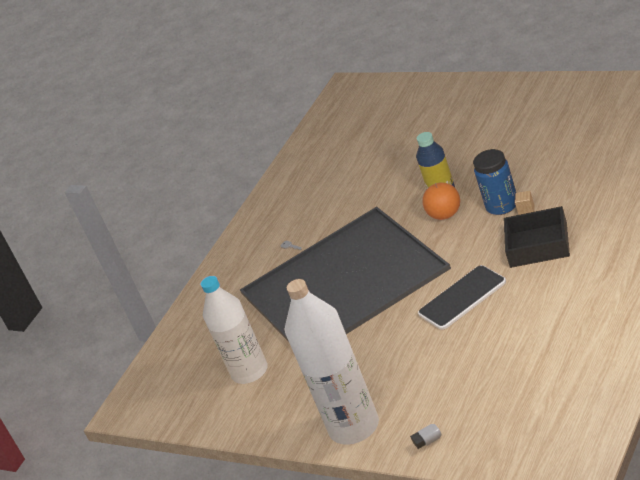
The image puts the jar at (495, 181) at a depth of 2.81 m.
Looking through the camera, the tray at (536, 237) is about 2.78 m away.
From where the picture was taken, the bottle at (432, 161) is about 2.91 m away.
The block at (524, 202) lies at roughly 2.82 m from the camera.
Seen from the camera, the point at (277, 350) lies at a depth of 2.76 m.
